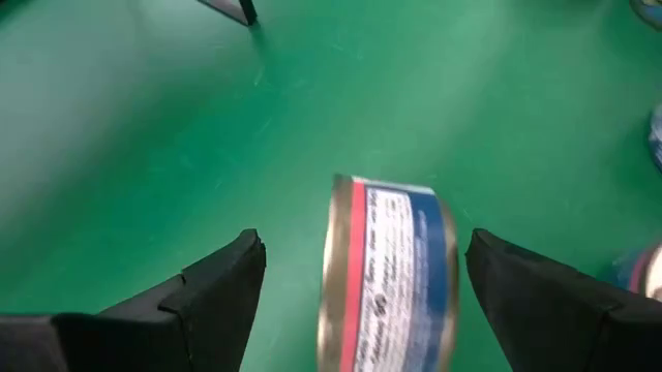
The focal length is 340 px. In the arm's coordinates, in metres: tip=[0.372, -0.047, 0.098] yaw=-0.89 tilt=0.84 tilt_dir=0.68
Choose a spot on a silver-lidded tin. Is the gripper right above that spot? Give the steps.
Silver-lidded tin: pixel (389, 273)
Going straight down, the gripper lands at: (365, 247)
Gap right in the picture ≈ 0.007 m
Gap up in the picture ≈ -0.008 m
Picture right, in the arm's axes = (cos(yaw), sin(yaw)) = (cos(-0.89), sin(-0.89)) = (0.629, -0.777)
Picture up, in the arm's axes = (-sin(yaw), cos(yaw)) = (0.777, 0.629)
Move = gap right * picture right + gap up * picture up = 0.007 * (0.629, -0.777) + (-0.008) * (0.777, 0.629) = (-0.002, -0.010) m
New position = tip + move = (0.372, -0.047) + (-0.002, -0.010) = (0.370, -0.057) m
Distance to move = sqrt((-0.002)^2 + (-0.010)^2) = 0.010 m
Lined up (within 0.02 m)? 0.010 < 0.02, so yes
